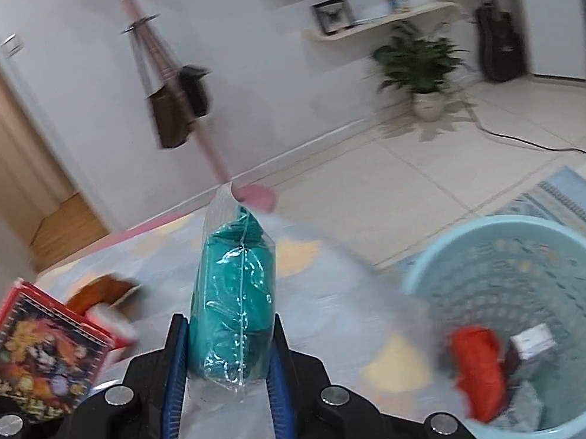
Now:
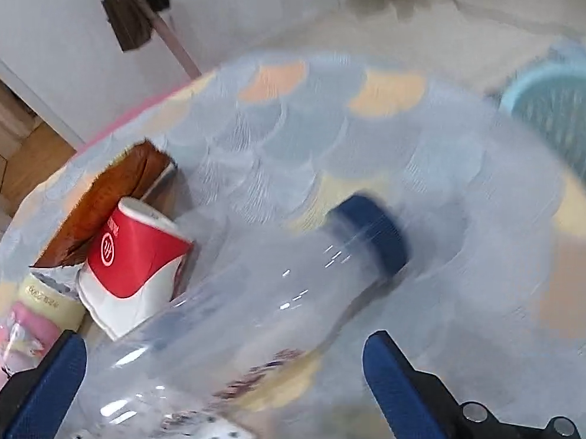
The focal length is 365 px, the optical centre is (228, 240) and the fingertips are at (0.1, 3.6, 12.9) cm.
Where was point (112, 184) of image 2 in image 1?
[90, 294]
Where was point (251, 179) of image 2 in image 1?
[182, 307]
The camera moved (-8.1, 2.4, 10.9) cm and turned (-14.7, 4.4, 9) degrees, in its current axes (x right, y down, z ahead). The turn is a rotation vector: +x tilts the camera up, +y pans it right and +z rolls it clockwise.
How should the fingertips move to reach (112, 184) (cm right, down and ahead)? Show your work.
In image 1: (90, 294)
Lens distortion: too large to triangulate
Depth by eye ≈ 20.0 cm
Right of the camera ≈ -6.6 cm
Down from the camera ≈ -3.2 cm
From the fingertips = (right, down, depth) − fingertips = (-6.6, -3.2, 20.0) − (0.1, 3.6, 12.9) = (-6.7, -6.8, 7.1) cm
Would the fingertips close on that exact spot? no
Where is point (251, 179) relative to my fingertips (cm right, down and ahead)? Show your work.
In image 1: (182, 307)
Lens distortion: small
Without the rotation = (182, 307) rotated by (14.7, -4.4, -9) degrees = (158, 222)
Shift in x = 158 − 251 = -93 px
Pixels from centre = 158 − 228 = -70 px
Depth = (focal length × move right − pixels from centre × move ahead) / shift = (365 × (-8.1) − (-70) × 10.9) / (-93) = (-2956.5 − (-763)) / (-93) = -2193.5 / (-93) = 23.6 cm
Right of the camera = (x − centre x) × depth / focal length = (251 − 228) × 23.6 / 365 = 1.5 cm
Down from the camera = (y − centre y) × depth / focal length = (179 − 240) × 23.6 / 365 = -3.9 cm
From the fingertips = (right, down, depth) − fingertips = (1.5, -3.9, 23.6) − (0.1, 3.6, 12.9) = (1.4, -7.5, 10.7) cm
Would the fingertips close on that exact spot? no
